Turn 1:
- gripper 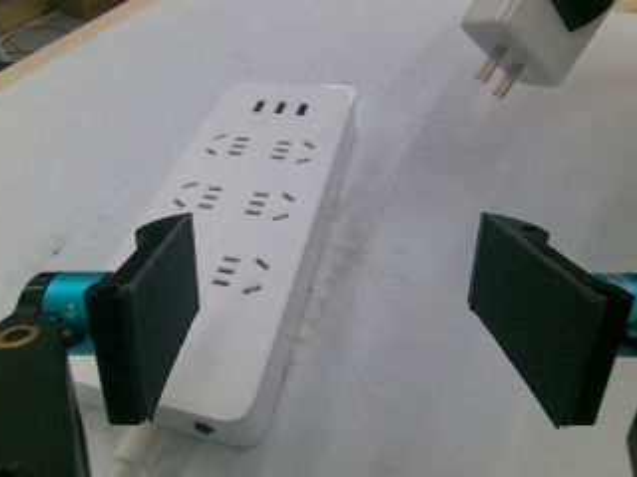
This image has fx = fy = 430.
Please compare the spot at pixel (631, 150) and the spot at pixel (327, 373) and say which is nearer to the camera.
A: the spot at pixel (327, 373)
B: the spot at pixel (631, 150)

A

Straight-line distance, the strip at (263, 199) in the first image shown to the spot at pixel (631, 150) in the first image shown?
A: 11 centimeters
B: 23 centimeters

B

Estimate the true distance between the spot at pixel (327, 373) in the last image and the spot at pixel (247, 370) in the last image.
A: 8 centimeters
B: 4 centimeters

B

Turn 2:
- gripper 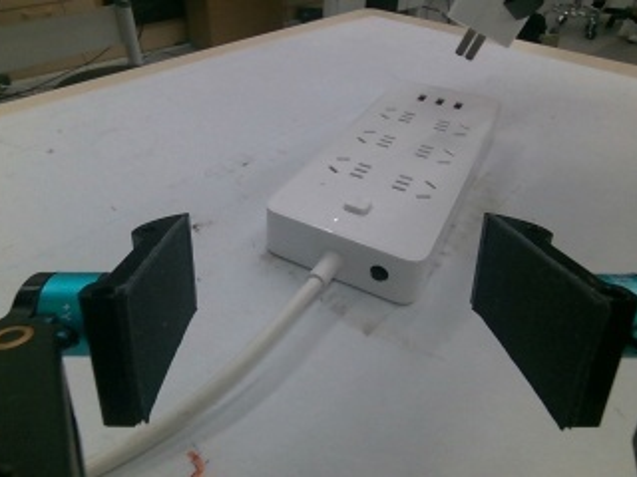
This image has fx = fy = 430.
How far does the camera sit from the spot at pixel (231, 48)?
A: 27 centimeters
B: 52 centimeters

B

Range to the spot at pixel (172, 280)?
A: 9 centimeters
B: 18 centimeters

A

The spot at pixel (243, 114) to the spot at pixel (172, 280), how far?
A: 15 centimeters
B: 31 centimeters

B

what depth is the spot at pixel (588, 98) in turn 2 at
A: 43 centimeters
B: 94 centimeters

A

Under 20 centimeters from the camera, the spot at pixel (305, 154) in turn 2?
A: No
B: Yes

A

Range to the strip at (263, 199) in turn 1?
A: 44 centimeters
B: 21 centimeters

B

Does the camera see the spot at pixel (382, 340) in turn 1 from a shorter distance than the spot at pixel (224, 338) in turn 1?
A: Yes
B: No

B

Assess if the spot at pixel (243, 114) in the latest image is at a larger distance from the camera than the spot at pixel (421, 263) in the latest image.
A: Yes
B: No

A

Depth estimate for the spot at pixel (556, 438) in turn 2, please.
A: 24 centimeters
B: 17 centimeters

B

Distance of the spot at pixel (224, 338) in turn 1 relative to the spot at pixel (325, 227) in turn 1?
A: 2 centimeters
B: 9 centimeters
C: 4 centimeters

B

